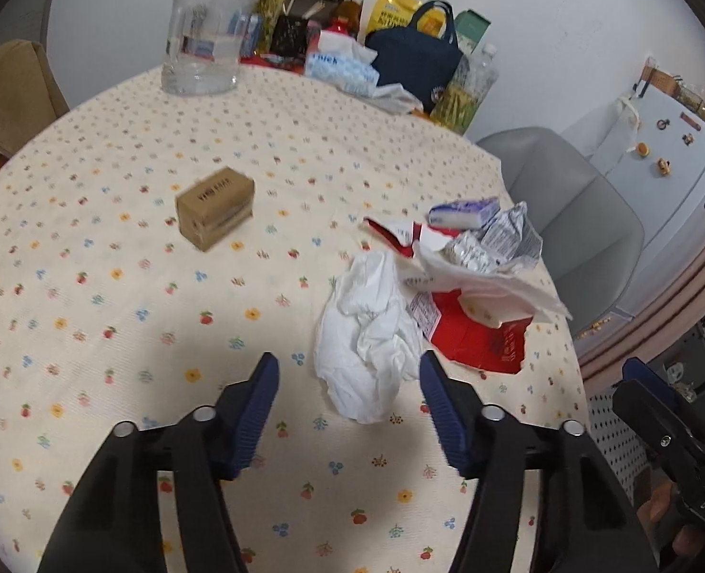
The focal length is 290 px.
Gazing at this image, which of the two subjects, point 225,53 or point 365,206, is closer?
point 365,206

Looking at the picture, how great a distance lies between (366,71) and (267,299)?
1.627ft

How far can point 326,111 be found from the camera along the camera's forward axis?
0.363 metres

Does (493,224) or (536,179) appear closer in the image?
(493,224)

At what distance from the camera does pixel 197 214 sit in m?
0.140

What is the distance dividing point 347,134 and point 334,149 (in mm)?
61

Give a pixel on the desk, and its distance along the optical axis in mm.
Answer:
(109, 321), 113 mm

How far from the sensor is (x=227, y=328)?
141 millimetres

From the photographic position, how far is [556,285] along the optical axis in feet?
1.690

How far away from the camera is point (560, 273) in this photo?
51.1 cm

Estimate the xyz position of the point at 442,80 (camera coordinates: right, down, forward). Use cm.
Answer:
(20.0, -45.1, 50.4)

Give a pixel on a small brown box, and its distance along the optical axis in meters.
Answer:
(215, 208), 0.147 meters

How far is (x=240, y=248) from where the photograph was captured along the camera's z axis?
17.3 centimetres

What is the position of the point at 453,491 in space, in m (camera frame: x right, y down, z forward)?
(0.056, 0.113, 0.125)

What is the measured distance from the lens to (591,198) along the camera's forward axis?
0.468m

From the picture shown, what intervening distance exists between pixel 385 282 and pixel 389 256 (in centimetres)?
1.8

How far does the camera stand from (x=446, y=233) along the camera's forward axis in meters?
0.237

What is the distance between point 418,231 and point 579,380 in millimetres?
227

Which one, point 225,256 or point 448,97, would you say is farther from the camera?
point 448,97

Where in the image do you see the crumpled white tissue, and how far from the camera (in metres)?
(372, 335), 0.150 metres
